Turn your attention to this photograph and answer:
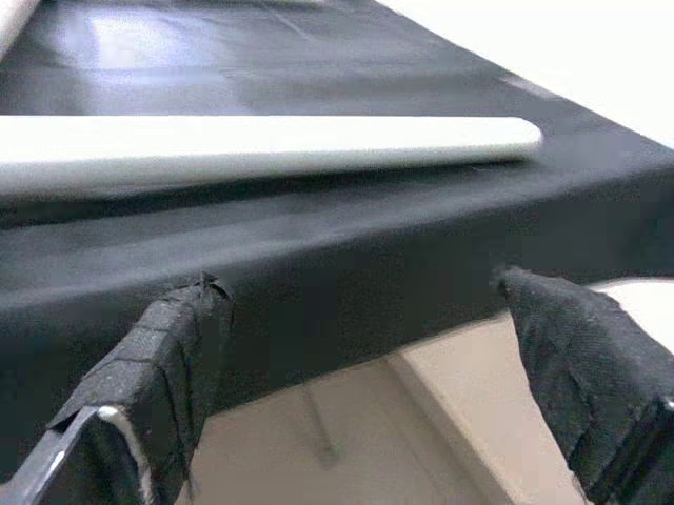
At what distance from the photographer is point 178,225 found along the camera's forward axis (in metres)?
0.213

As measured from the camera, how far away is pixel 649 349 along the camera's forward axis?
0.064 m

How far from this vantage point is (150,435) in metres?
0.066

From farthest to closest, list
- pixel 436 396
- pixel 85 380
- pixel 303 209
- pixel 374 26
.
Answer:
pixel 436 396 > pixel 374 26 > pixel 303 209 > pixel 85 380

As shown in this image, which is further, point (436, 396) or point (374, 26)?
point (436, 396)

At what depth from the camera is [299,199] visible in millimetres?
245

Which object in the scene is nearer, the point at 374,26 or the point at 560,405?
the point at 560,405

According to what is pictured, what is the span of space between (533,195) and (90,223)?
265 mm

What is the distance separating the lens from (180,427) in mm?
75

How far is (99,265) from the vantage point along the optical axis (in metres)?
0.185

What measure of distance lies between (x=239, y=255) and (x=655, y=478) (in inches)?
6.72

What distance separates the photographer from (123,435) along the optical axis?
0.061 m

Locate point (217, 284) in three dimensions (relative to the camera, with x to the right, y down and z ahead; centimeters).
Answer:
(-2.8, 0.8, 9.8)

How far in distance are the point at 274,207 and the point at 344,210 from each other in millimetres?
39

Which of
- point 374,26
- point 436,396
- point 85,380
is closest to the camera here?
point 85,380

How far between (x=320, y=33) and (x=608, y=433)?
67.8cm

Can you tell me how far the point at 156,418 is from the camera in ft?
0.222

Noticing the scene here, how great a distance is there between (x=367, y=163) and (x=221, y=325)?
190 millimetres

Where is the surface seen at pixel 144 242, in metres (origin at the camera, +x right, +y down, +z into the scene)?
(-0.092, -0.004, 0.201)

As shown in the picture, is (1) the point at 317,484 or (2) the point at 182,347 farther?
(1) the point at 317,484

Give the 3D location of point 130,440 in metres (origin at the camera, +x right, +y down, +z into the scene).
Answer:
(-0.031, 0.028, 0.062)

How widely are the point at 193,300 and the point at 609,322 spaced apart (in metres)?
0.075

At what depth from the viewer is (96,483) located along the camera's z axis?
6.0 centimetres
